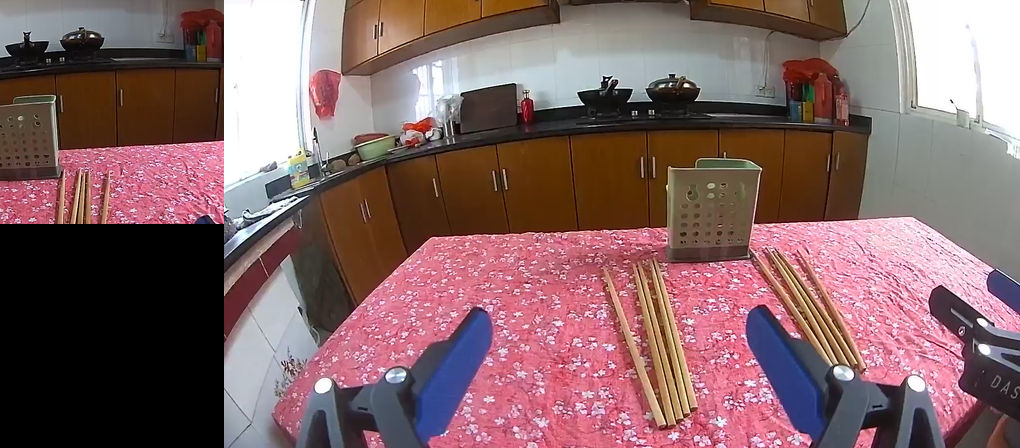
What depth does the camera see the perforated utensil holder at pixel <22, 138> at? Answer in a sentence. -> The estimated depth of the perforated utensil holder at pixel <22, 138> from the camera is 40.5 centimeters.
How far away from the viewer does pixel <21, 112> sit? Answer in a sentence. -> Seen from the camera, pixel <21, 112> lies at a depth of 39.1 centimeters.
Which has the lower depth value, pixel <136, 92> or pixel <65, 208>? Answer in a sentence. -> Between pixel <136, 92> and pixel <65, 208>, the one closer to the camera is pixel <65, 208>.
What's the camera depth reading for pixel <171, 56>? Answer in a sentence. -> The estimated depth of pixel <171, 56> from the camera is 219.7 centimeters.
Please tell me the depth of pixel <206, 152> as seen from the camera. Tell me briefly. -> Pixel <206, 152> sits 55.4 centimeters from the camera.
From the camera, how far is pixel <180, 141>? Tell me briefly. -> Pixel <180, 141> is at a depth of 177.4 centimeters.
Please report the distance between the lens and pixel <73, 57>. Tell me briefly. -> The distance between the lens and pixel <73, 57> is 170.8 centimeters.
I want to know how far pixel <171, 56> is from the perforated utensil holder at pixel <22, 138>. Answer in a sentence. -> The actual distance between pixel <171, 56> and the perforated utensil holder at pixel <22, 138> is close to 200.1 centimeters.
